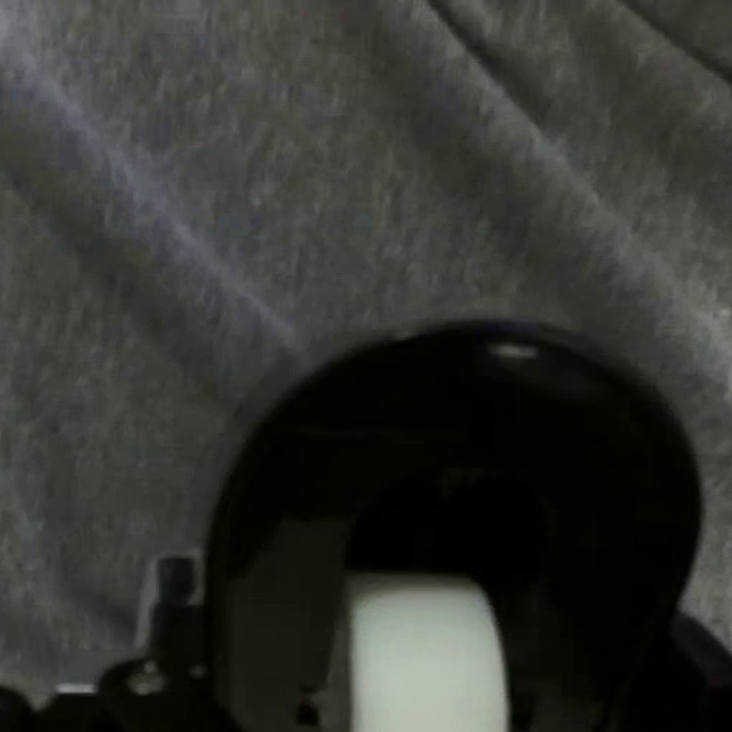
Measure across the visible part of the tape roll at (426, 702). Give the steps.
Real size ≈ 2.3 cm
Edges: (349, 707), (509, 713)
Size in the image = sqrt((509 - 349)^2 + (713 - 707)^2) = 160 px
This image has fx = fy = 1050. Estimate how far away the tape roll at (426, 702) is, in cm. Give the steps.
Distance from the camera = focal length * real size / size in the image = 1050 * 2.3 / 160 = 15.1 cm
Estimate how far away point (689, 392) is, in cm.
20.5
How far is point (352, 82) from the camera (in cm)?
19.2
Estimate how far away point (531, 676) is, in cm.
15.6
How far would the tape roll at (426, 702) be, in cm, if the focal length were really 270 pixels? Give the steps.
Distance from the camera = focal length * real size / size in the image = 270 * 2.3 / 160 = 3.9 cm
